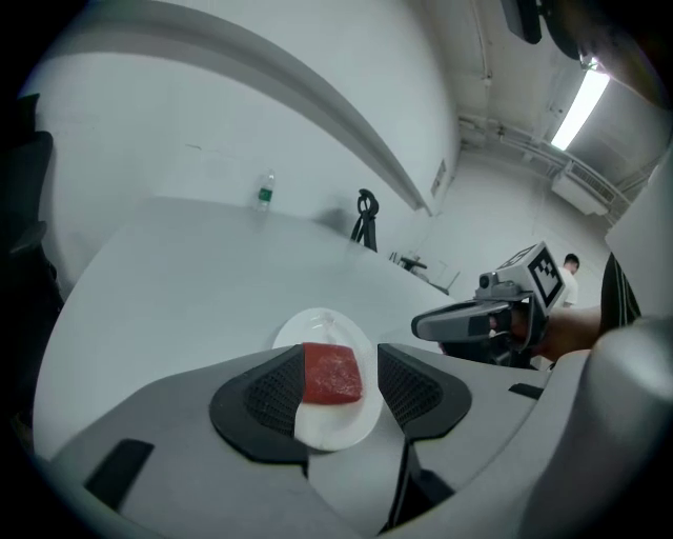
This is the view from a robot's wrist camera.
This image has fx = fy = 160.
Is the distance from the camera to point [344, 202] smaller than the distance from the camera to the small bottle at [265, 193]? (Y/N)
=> N
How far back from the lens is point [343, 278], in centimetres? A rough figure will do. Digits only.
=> 39
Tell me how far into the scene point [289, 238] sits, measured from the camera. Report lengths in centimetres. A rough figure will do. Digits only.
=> 52
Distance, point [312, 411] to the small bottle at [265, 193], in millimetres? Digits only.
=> 878
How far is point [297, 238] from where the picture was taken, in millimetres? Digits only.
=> 556
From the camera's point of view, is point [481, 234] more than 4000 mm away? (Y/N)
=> N
